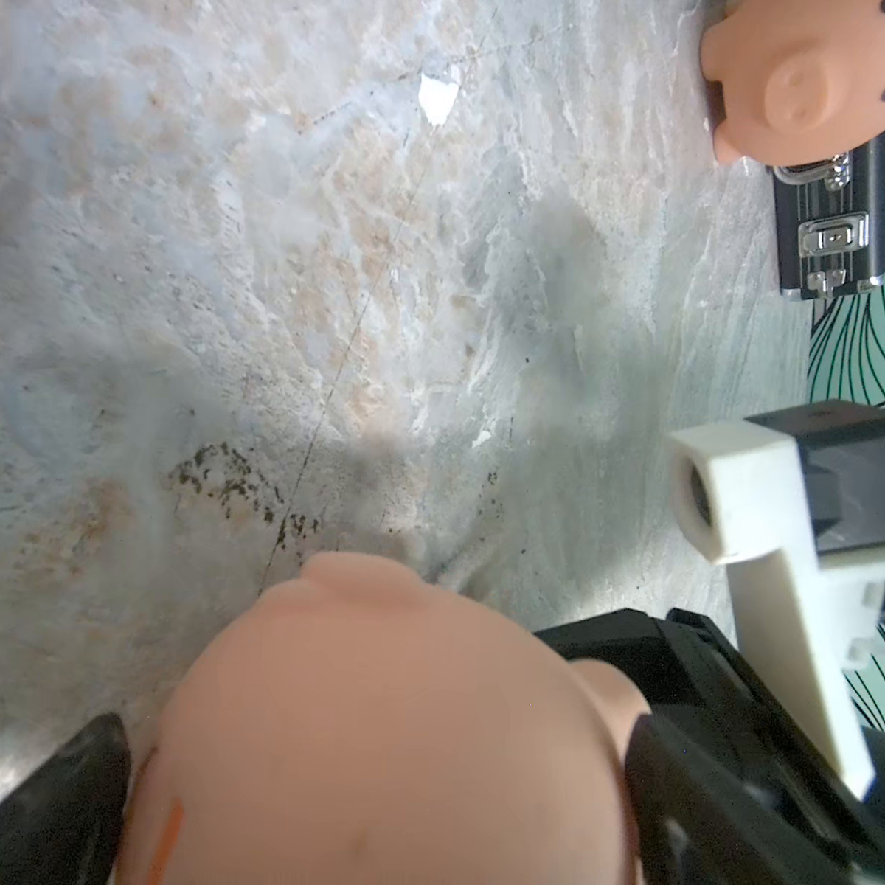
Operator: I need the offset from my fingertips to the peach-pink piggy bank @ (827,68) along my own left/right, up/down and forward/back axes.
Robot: right 22.8 cm, up 13.7 cm, forward 24.0 cm
